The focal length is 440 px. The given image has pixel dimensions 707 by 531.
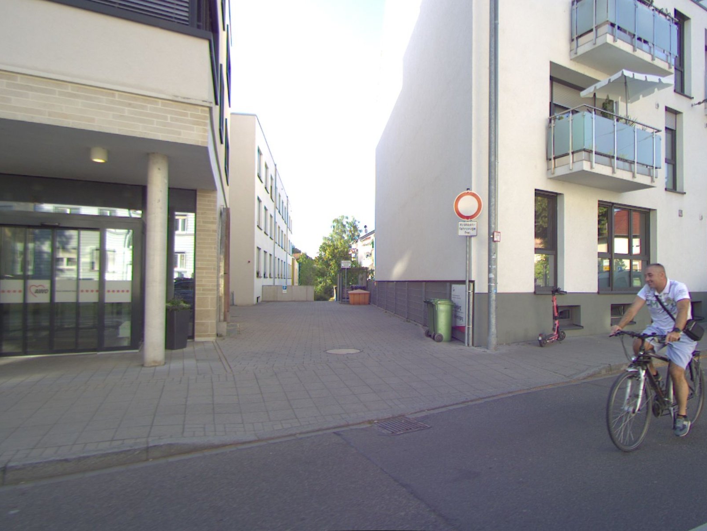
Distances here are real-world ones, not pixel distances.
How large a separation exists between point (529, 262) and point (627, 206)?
14.5 feet

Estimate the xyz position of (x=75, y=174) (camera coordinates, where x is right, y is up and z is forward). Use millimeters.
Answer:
(-4687, 1481, 7741)

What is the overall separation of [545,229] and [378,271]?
41.0ft

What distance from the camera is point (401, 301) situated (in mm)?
16580

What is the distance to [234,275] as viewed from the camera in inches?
1020

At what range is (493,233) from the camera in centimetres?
916

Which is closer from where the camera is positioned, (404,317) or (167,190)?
(167,190)

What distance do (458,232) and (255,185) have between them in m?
21.0

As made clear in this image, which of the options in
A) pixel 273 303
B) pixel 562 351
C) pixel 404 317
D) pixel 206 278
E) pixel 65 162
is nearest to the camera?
pixel 65 162

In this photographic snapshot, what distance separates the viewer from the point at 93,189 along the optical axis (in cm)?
894

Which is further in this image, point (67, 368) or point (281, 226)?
point (281, 226)

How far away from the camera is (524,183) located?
9904 mm

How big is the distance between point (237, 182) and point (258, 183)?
335 centimetres

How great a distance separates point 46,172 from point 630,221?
617 inches

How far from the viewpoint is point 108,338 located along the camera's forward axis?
8.49 metres

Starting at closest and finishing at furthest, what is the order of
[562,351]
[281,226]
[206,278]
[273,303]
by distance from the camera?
[562,351]
[206,278]
[273,303]
[281,226]

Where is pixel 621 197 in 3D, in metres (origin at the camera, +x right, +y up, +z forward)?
(7.49, 1.83, 11.67)

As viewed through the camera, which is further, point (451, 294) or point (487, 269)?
point (451, 294)

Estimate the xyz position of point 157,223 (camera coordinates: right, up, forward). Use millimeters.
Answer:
(-3150, 642, 7261)

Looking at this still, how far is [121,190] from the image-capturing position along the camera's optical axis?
902 centimetres

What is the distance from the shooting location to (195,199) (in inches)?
394

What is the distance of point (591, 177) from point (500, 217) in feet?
7.58

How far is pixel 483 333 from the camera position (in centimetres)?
917
